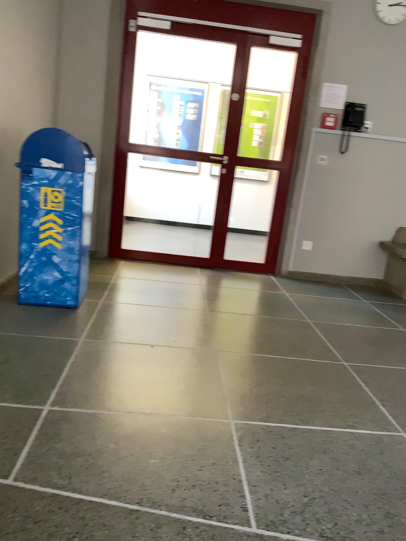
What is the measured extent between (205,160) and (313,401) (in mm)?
2744

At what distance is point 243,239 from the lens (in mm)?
4871

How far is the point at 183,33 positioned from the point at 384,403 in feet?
11.3

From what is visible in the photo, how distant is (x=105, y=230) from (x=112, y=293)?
1.19 m

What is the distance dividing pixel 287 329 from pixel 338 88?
2442 millimetres

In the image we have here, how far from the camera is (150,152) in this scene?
4.24m

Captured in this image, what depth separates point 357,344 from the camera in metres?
2.82

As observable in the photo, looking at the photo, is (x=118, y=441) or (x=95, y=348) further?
(x=95, y=348)

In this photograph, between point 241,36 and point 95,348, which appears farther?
point 241,36

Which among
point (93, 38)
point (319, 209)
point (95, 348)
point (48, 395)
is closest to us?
point (48, 395)

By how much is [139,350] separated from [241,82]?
2.83 m

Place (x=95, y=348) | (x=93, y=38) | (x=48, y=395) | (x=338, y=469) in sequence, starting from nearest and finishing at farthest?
(x=338, y=469) → (x=48, y=395) → (x=95, y=348) → (x=93, y=38)

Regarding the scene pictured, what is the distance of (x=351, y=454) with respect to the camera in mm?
1670

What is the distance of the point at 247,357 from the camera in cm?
243

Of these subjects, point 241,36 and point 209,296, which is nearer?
point 209,296

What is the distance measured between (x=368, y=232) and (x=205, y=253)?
161cm

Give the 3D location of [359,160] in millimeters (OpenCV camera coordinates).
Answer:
(1487, -984, 4270)

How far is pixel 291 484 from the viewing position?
1.48 meters

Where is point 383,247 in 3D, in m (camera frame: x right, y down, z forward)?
(1.76, -0.17, 4.40)

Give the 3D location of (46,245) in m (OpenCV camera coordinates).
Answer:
(-0.95, -0.12, 2.75)

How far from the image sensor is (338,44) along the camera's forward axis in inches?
159

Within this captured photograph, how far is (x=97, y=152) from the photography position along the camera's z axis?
409 centimetres

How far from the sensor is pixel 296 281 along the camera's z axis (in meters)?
4.26
